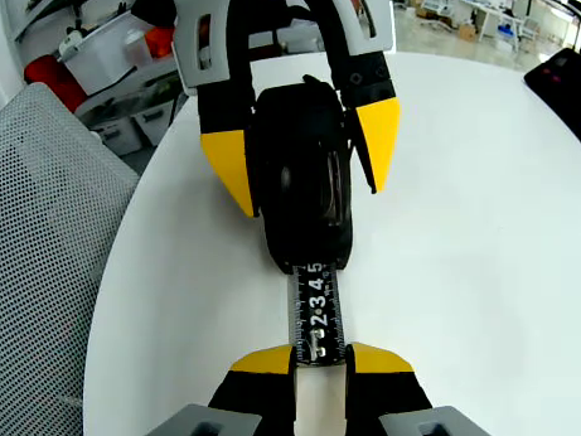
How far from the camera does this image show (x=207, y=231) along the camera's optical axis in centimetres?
19.2

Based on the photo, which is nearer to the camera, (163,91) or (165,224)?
(165,224)

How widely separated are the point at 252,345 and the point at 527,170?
0.28m

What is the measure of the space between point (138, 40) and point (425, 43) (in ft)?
9.07

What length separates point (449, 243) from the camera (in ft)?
0.51

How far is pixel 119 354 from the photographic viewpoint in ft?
0.45

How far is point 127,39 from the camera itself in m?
0.75

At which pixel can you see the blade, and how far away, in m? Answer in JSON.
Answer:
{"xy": [320, 315], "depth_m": 0.125}

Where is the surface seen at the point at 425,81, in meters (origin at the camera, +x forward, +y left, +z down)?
(0.298, -0.181, -0.190)

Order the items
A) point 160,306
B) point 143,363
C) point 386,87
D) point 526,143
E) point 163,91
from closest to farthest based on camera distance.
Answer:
point 386,87, point 143,363, point 160,306, point 526,143, point 163,91

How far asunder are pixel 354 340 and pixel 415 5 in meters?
4.80

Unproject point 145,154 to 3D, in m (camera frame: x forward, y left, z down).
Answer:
(1.355, 0.848, -0.357)

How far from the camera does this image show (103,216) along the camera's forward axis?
0.21 meters

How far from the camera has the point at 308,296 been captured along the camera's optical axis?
0.13 metres

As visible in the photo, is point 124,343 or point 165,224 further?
point 165,224

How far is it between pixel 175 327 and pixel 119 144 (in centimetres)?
164.4

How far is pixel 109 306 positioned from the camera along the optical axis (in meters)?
0.16

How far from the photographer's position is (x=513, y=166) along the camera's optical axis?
184 mm
